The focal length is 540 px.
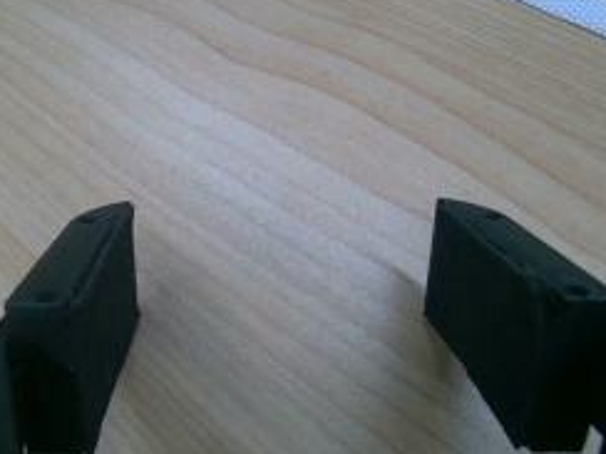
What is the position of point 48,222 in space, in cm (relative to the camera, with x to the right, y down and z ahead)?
(-5.6, -0.1, 11.3)

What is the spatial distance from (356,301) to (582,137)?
0.236ft

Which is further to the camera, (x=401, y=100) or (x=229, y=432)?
(x=401, y=100)

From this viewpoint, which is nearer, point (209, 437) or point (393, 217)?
point (209, 437)

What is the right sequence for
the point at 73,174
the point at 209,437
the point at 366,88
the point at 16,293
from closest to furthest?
1. the point at 16,293
2. the point at 209,437
3. the point at 73,174
4. the point at 366,88

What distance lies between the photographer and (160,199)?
118mm

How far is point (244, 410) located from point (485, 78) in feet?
0.34

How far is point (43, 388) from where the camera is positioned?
0.206ft

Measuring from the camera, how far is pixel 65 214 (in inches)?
4.48

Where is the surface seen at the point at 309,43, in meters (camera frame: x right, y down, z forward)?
(0.001, -0.050, 0.145)

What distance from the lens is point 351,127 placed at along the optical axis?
132 millimetres

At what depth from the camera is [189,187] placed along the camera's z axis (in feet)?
0.40

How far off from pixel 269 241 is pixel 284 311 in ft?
0.05

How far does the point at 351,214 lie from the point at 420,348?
0.103 ft

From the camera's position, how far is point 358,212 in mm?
122

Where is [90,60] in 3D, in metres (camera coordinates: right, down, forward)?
(-0.056, -0.044, 0.135)

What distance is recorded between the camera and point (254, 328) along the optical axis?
0.351ft

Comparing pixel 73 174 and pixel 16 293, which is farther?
pixel 73 174

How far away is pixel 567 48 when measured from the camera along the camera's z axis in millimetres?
152

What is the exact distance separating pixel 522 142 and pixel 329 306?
0.06 meters

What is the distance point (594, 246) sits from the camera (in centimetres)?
12.3

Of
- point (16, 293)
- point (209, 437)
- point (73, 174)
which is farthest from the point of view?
point (73, 174)
